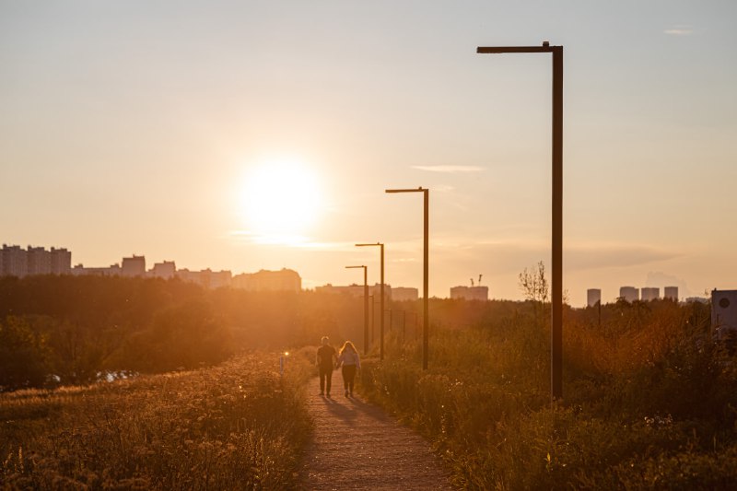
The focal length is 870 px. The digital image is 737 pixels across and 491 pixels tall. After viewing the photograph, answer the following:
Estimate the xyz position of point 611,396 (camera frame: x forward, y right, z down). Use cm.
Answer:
(1449, 407, 253)

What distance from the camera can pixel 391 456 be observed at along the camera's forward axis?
15.5 m

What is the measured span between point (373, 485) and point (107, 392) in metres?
31.3

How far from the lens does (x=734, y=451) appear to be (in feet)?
28.4

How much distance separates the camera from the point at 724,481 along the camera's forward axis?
26.9 ft

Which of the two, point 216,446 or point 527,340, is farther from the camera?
point 527,340

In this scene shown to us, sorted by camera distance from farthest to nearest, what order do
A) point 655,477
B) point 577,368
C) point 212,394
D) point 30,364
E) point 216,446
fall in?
point 30,364
point 577,368
point 212,394
point 216,446
point 655,477

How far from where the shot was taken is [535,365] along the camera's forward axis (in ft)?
70.6

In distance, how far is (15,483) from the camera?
25.7 feet

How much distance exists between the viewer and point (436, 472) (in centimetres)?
1393

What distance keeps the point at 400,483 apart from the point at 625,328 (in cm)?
1115

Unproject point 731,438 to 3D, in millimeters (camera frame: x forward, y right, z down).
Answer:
(10430, 4381, 2332)

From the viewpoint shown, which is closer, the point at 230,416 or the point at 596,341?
the point at 230,416

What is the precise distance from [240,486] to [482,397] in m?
7.69

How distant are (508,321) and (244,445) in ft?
70.0

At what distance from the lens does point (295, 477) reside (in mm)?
12867

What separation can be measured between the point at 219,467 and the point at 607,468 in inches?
178

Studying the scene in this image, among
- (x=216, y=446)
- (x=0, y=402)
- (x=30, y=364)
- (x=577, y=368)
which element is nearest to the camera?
(x=216, y=446)

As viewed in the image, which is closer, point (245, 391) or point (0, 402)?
point (245, 391)

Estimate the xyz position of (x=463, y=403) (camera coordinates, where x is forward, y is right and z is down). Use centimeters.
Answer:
(1689, 186, 308)

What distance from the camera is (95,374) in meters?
79.0

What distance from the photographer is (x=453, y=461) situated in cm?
1434

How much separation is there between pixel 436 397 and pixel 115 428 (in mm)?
9382
